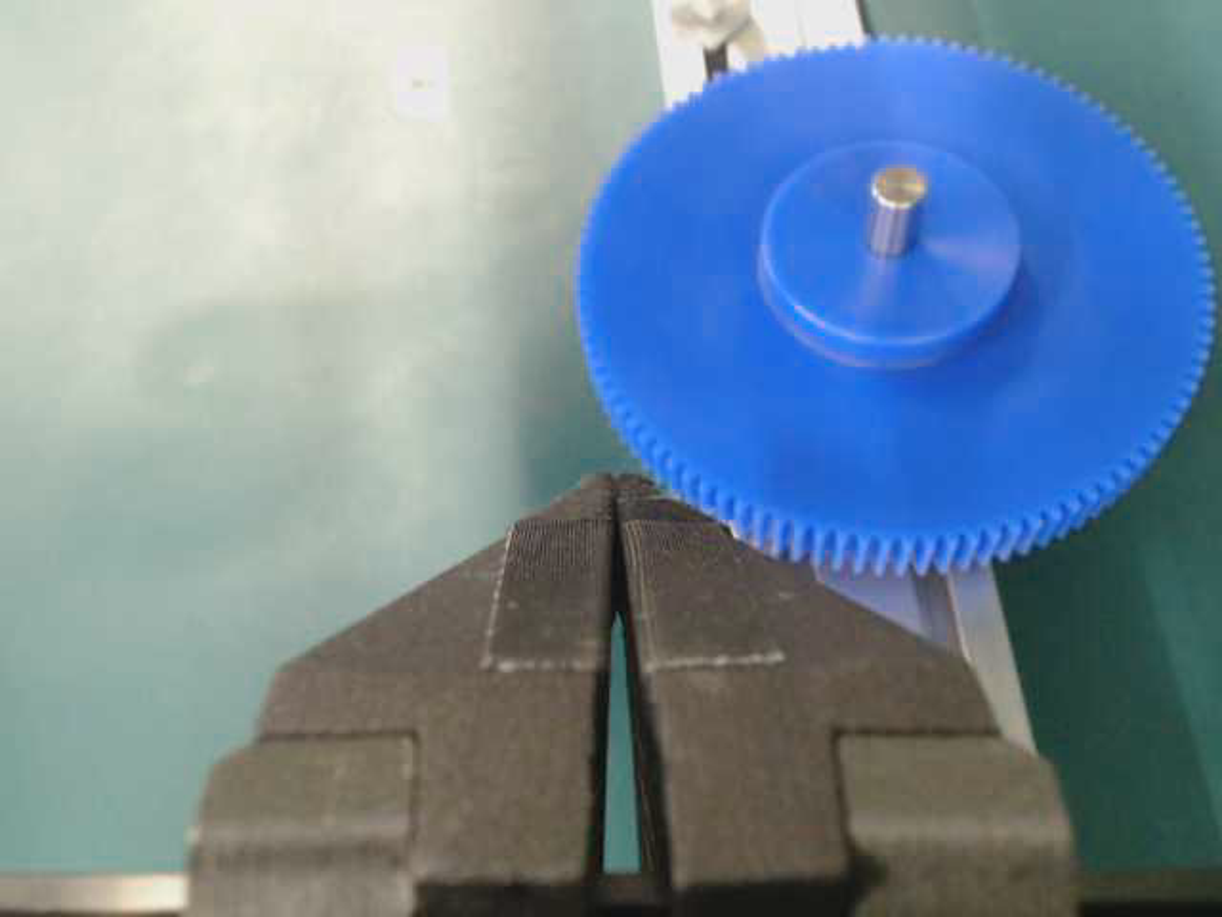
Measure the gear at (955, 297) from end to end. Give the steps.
Physical size ≈ 14.6 cm
Edge pixels: (588, 364), (1204, 252)
Apparent size = √((1204 - 588)² + (364 - 252)²) = 626 px
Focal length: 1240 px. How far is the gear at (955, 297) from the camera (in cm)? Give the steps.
Distance from the camera = focal length · physical size / apparent size = 1240 · 14.6 / 626 = 28.9 cm
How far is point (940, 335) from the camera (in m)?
0.274
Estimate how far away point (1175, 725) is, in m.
0.290
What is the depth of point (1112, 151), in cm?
30.5
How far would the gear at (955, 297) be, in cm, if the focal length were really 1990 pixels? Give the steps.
Distance from the camera = focal length · physical size / apparent size = 1990 · 14.6 / 626 = 46.4 cm
